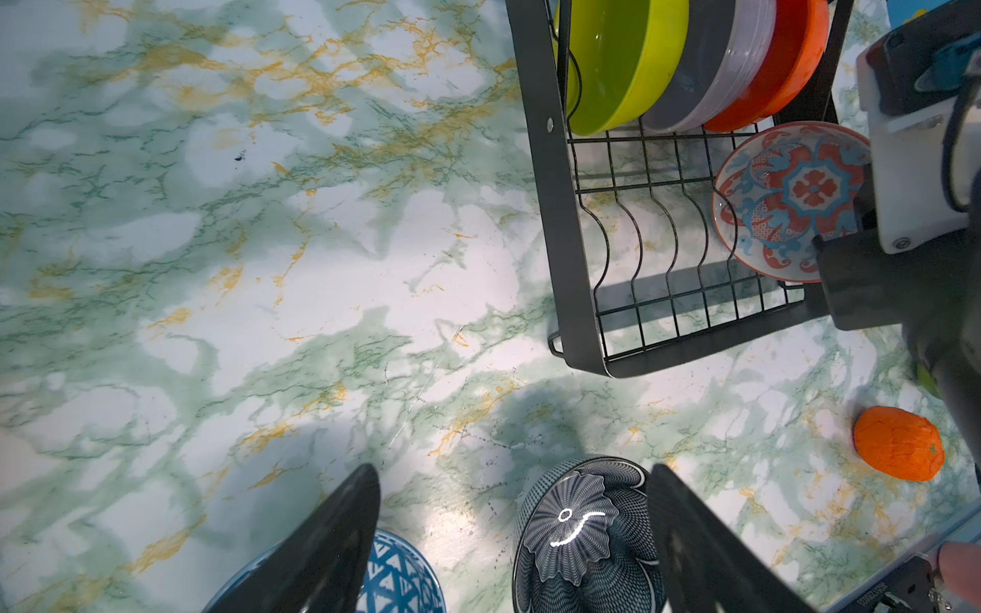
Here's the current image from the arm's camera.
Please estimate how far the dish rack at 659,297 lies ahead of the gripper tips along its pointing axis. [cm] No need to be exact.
21 centimetres.

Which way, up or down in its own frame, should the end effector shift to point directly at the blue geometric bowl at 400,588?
Down.

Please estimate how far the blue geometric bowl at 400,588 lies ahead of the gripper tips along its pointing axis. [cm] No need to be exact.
3 centimetres.

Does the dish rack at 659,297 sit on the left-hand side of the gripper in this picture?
No.

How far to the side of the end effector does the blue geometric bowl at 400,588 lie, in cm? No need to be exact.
5 centimetres to the left.

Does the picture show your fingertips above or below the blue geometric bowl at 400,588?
Above.

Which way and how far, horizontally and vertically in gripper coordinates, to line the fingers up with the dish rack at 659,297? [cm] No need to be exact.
14 centimetres to the right, then 6 centimetres down.

